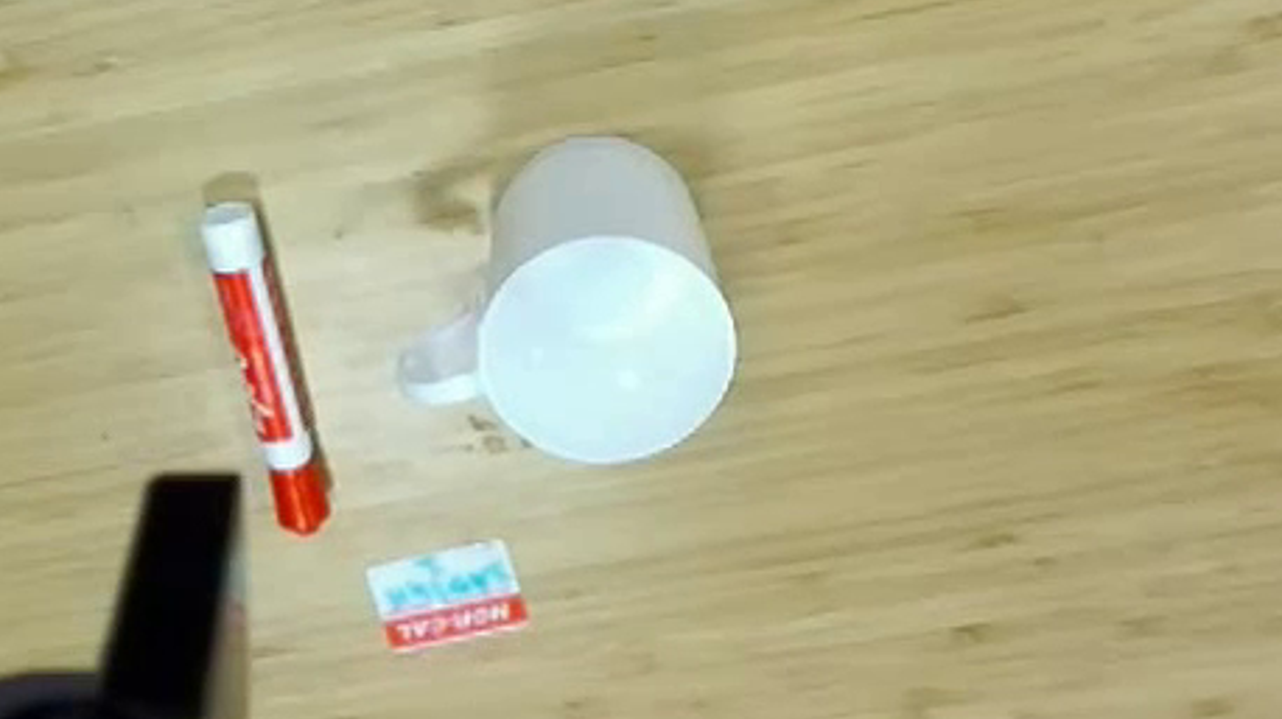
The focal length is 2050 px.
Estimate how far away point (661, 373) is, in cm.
58.1
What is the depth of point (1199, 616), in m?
0.72
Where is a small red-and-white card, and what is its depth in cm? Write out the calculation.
Location: (446, 591)
Endpoints: (377, 612), (520, 582)
Span in pixels = √((520 − 377)² + (612 − 582)²) = 146 px
True span ≈ 5.2 cm
Distance = focal length × true span / span in pixels = 2050 × 5.2 / 146 = 73.0 cm
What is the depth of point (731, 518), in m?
0.71
